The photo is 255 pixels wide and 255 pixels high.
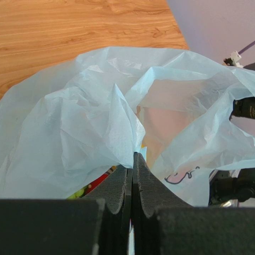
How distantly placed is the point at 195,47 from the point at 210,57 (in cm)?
6.5

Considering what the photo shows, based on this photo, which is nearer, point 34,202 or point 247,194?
point 34,202

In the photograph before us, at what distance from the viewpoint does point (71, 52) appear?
49.5cm

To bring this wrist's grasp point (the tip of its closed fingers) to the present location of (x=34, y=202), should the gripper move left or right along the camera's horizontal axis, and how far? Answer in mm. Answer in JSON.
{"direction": "left", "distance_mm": 17}

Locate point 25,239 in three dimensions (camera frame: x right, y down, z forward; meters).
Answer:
(-0.014, 0.015, 0.031)

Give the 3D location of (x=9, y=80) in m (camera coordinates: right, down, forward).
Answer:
(-0.201, -0.080, 0.395)

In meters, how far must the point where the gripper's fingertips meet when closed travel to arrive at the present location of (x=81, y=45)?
0.43

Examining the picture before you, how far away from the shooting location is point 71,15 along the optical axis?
0.52 m

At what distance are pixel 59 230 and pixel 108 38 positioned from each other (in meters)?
0.60

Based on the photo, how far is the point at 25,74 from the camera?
41.6 cm

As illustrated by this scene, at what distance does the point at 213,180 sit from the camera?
2.269 ft

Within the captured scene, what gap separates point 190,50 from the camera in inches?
33.73

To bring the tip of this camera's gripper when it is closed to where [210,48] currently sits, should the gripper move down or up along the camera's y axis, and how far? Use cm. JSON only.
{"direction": "up", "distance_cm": 30.3}

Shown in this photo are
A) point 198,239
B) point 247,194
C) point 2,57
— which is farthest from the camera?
point 247,194

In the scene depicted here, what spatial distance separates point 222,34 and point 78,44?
0.53 meters

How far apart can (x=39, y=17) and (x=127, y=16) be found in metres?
0.28

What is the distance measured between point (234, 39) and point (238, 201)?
1.715 ft

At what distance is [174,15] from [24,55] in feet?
2.01

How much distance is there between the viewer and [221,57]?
31.85 inches

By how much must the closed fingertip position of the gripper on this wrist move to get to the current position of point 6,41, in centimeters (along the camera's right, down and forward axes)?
(-21.8, -17.4, 26.3)

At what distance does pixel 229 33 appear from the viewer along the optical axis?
2.513ft

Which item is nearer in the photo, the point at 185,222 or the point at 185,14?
the point at 185,222

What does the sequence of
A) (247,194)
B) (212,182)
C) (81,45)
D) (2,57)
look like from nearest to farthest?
1. (2,57)
2. (81,45)
3. (247,194)
4. (212,182)

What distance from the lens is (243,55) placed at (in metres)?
0.76

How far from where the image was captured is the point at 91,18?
562mm

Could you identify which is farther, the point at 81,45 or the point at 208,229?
the point at 81,45

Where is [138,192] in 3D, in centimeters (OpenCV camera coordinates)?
(0.4, 2.5, 8.7)
